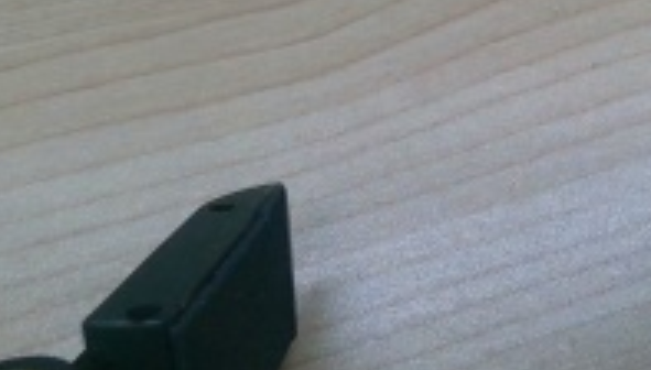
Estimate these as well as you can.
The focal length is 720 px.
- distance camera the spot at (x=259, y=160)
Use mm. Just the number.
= 128
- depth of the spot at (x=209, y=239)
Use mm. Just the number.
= 81
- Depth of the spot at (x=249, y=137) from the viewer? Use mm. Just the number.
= 130
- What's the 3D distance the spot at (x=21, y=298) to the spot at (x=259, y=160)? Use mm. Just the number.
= 42
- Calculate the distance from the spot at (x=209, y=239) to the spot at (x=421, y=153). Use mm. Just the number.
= 52
